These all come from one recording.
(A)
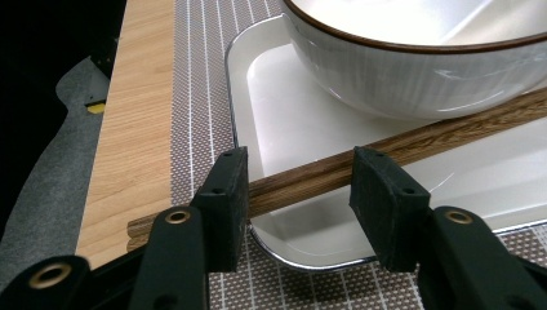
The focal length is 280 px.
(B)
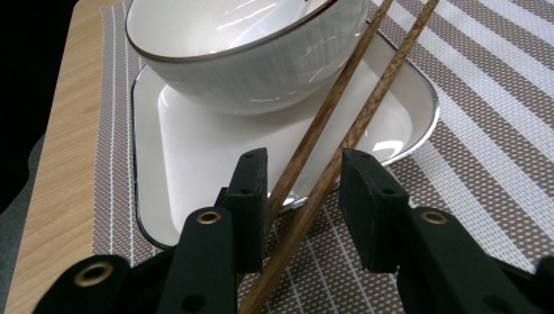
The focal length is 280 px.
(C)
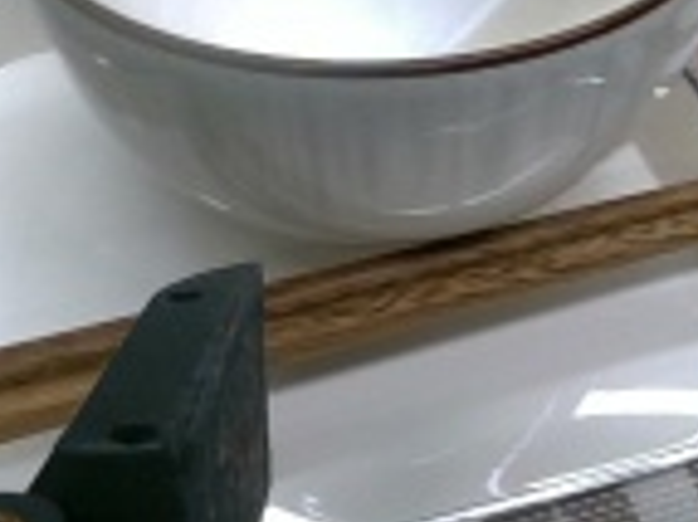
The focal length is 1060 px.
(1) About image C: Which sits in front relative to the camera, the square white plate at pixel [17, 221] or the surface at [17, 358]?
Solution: surface at [17, 358]
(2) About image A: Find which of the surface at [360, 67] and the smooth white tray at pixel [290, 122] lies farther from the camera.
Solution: smooth white tray at pixel [290, 122]
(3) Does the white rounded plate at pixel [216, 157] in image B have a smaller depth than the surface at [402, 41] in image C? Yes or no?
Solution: yes
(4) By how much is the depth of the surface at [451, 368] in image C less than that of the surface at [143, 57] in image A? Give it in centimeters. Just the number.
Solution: 3.2
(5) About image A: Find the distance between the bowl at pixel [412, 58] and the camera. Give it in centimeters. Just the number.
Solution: 7.7
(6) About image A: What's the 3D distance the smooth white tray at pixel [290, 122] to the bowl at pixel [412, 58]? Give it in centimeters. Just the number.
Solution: 8.3
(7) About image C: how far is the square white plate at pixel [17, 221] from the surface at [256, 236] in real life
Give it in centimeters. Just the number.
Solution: 4.7
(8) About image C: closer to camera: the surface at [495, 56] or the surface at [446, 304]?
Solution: surface at [495, 56]
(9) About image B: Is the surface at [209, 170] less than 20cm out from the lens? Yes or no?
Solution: yes
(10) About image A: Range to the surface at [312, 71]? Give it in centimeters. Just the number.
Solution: 11.3
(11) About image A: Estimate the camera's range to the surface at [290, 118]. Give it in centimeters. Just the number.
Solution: 15.6
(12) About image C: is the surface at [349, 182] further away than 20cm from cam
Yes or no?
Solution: no
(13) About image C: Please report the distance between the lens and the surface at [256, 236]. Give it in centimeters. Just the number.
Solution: 20.5
